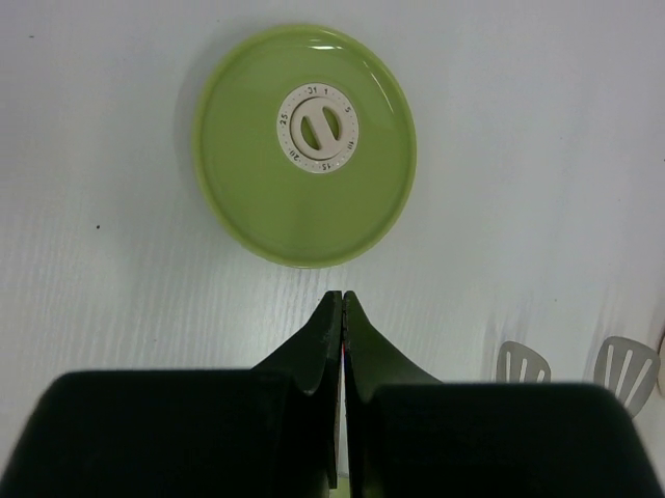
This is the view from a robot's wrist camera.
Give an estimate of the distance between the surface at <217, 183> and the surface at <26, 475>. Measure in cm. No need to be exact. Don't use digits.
Sixteen centimetres
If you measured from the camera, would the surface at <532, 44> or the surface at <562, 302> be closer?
The surface at <532, 44>
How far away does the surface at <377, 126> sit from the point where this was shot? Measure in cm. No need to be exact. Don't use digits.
Twenty-one centimetres
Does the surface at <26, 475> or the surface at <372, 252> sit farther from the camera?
The surface at <372, 252>
